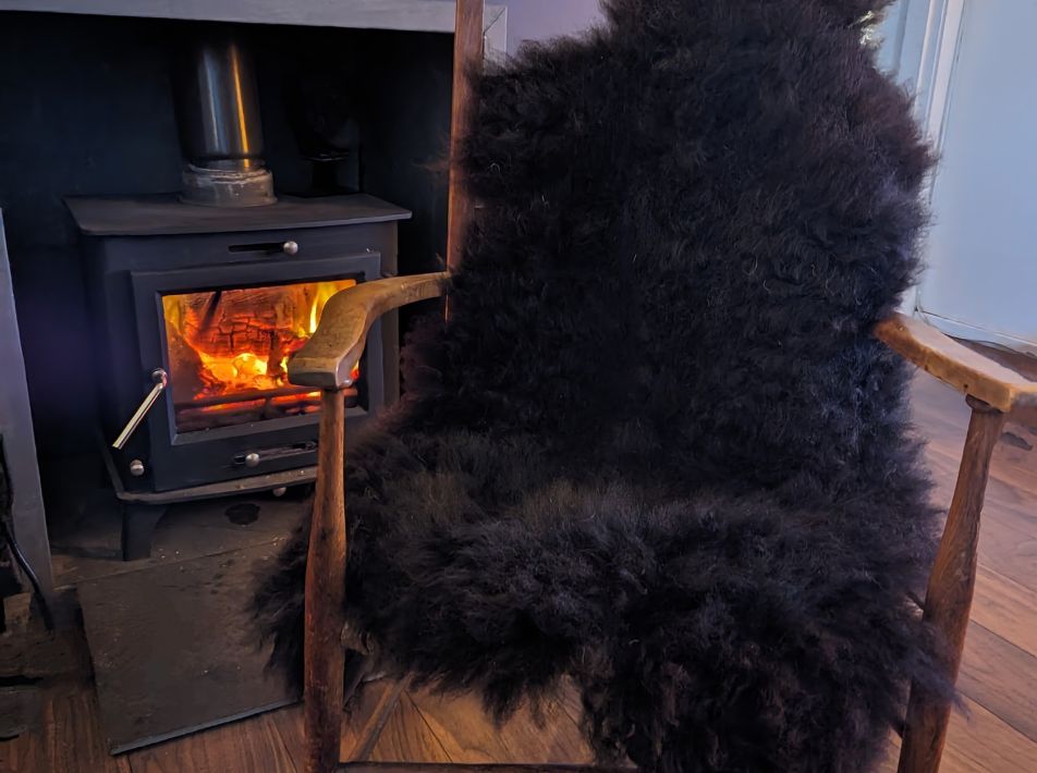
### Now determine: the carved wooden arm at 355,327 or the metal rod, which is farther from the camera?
The more distant is the metal rod.

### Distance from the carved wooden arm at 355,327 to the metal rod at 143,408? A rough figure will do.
~59 centimeters

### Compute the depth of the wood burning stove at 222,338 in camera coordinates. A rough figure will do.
Depth: 207 centimeters.

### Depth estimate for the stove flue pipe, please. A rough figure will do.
I'd say 201 centimeters.

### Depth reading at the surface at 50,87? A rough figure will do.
Approximately 207 centimeters.

